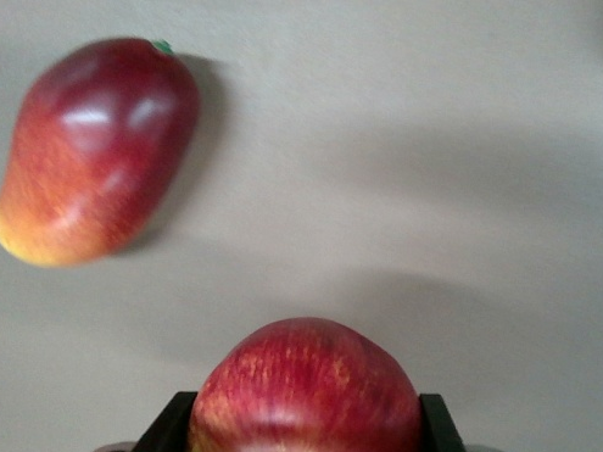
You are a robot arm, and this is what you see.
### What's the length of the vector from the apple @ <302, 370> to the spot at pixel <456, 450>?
The Euclidean distance from the apple @ <302, 370> to the spot at pixel <456, 450> measures 1.8 in.

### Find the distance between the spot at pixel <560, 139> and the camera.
The distance from the camera to the spot at pixel <560, 139> is 8.3 in.

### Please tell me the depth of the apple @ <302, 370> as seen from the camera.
Seen from the camera, the apple @ <302, 370> lies at a depth of 5.0 in.

